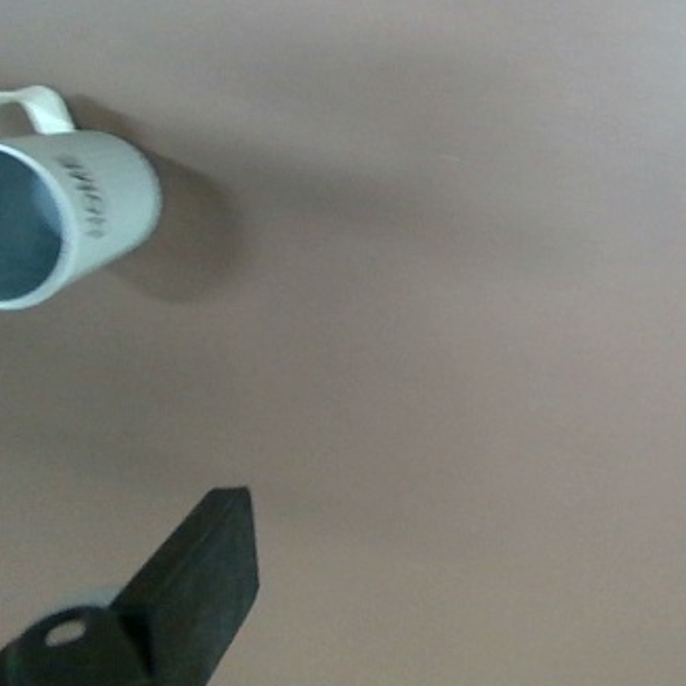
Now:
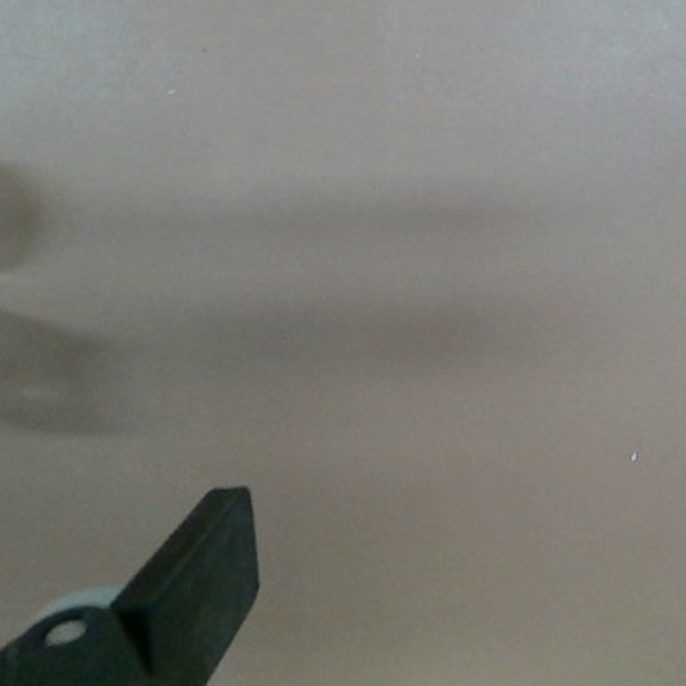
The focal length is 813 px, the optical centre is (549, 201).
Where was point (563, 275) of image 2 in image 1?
out of view
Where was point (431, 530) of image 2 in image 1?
out of view
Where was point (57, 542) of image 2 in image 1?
hidden
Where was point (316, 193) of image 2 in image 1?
[586, 324]
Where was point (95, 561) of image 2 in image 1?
hidden
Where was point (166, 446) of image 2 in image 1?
[312, 549]
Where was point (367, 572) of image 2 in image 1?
out of view
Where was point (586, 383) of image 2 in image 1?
out of view
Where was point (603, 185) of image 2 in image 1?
out of view
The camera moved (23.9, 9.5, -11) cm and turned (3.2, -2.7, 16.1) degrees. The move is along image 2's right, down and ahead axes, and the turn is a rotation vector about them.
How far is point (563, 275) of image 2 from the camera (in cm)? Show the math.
In image 1: out of view, so can't triangulate
Depth by eye ≈ 60.0 cm
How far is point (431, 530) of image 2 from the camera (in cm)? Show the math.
In image 1: out of view, so can't triangulate
Depth by eye ≈ 62.8 cm
